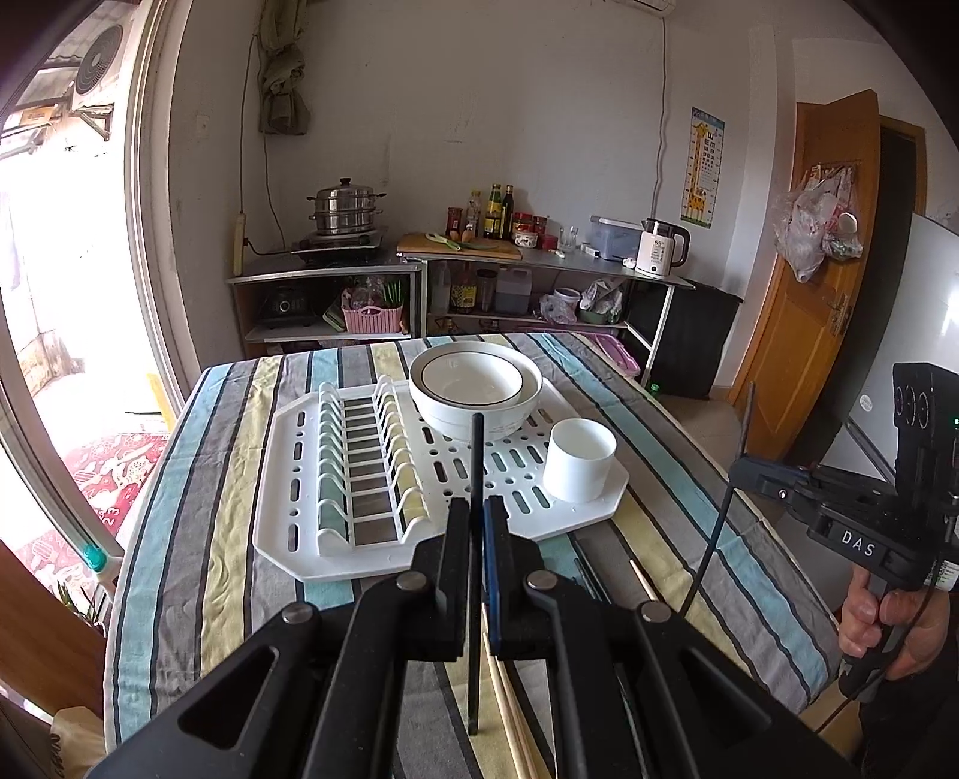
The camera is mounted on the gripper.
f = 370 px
1. For someone standing behind the camera and looking the same way, is the kettle to their right or left?
right
2. If the robot kept only the left half of the image, would the kettle still be visible?
no
3. If your backpack had only a little room left, which would be harder to squeeze in: the kettle or the white cup?
the kettle
4. Compared with the white cup, is the kettle the object that calls for a narrower grip from the robot hand?
no
5. Using a depth slice that isolates whichever of the white cup and the kettle is nearer, would the slice contain the kettle?
no
6. If the photo were read like a map with north at the top, which of the kettle or the white cup would be further south?
the white cup
